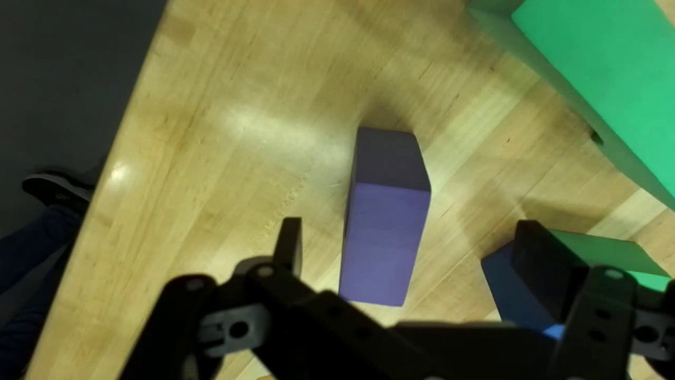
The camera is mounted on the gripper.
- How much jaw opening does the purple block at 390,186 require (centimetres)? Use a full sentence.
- The purple block at 390,186 is roughly 3.8 cm across.
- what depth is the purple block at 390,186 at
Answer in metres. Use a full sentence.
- The camera is separated from the purple block at 390,186 by 0.178 m.
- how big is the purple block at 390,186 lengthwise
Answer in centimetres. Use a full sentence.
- At full length, the purple block at 390,186 measures close to 10.2 cm.
